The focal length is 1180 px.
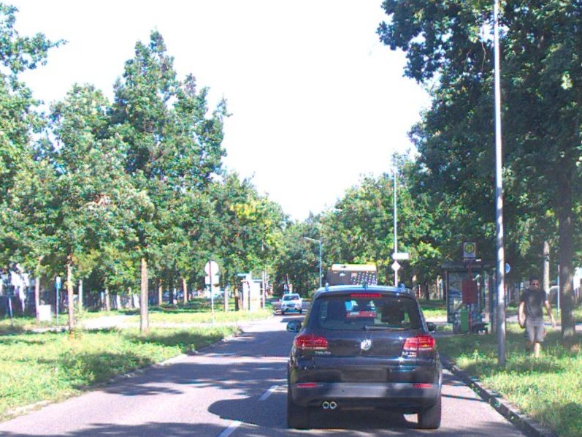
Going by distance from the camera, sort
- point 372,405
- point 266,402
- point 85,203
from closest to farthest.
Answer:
1. point 372,405
2. point 266,402
3. point 85,203

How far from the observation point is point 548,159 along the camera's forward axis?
2481 cm

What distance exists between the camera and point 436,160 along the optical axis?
35780mm

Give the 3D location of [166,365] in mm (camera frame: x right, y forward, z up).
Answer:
(-3080, 29579, -3483)

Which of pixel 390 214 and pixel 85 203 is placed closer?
pixel 85 203

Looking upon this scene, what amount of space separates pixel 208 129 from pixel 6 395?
2858cm

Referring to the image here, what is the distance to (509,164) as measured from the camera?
25.0 m

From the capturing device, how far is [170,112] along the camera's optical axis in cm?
4531

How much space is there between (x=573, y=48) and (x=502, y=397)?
8.56 m

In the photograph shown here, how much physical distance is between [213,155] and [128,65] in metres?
4.51

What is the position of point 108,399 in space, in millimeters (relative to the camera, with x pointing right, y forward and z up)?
(-2996, 19606, -2836)

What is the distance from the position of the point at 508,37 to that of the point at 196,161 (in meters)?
20.2

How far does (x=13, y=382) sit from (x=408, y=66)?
11.1 meters

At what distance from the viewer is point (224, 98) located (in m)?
45.9

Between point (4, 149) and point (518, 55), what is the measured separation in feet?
35.1

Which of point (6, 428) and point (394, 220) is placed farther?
point (394, 220)

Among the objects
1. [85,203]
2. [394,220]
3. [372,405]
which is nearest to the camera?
[372,405]

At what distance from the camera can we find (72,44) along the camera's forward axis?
78.2ft

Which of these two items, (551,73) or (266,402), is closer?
(266,402)

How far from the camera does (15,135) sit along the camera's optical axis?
21746 millimetres

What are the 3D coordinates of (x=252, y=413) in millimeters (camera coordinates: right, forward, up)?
(-514, 15638, -2470)

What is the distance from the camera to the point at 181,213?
44.6 m

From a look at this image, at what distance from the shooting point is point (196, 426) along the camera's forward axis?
47.7 feet
